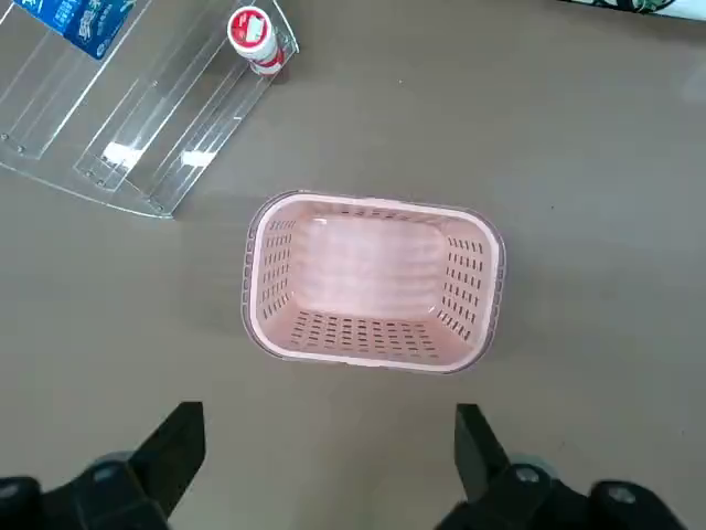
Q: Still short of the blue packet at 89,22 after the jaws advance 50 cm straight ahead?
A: No
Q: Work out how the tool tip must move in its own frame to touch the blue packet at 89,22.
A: Left 24.1 cm / up 24.8 cm / forward 26.5 cm
